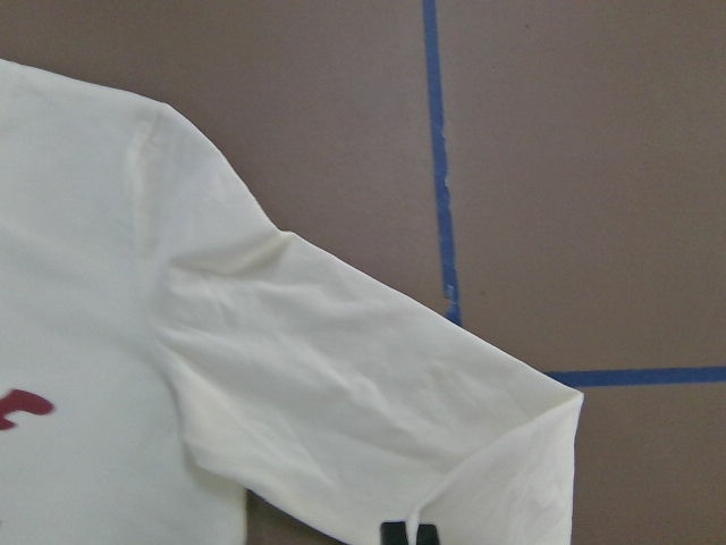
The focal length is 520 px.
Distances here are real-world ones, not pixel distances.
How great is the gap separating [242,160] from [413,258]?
5.33 inches

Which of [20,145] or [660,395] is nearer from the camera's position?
[660,395]

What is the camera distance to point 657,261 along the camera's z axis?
35.4cm

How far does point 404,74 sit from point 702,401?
297mm

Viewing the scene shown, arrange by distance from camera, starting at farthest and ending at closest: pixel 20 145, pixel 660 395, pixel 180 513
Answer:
pixel 20 145 → pixel 660 395 → pixel 180 513

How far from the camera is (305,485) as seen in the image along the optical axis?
301 mm

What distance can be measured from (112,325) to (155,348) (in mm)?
32

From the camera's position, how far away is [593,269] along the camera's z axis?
1.149ft

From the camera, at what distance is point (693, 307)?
1.136 feet

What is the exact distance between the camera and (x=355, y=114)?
14.74 inches

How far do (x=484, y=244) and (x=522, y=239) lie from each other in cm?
2.6

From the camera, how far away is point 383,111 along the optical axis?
1.232 ft

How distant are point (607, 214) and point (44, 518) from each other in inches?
15.57

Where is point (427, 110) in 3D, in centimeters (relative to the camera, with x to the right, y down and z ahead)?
(4.5, -11.5, 37.7)

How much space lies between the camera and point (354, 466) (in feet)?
0.996

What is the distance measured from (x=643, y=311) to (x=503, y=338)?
97 millimetres

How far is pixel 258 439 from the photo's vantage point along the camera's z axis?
0.307m

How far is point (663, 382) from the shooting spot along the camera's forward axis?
33.2 cm

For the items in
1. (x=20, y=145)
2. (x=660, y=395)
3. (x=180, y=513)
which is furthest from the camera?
(x=20, y=145)

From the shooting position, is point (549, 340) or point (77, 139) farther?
point (77, 139)

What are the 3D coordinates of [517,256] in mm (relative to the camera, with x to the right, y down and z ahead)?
(102, -10, 351)

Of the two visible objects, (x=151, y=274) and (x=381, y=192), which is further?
(x=381, y=192)

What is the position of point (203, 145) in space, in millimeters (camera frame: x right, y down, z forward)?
(-108, -84, 353)
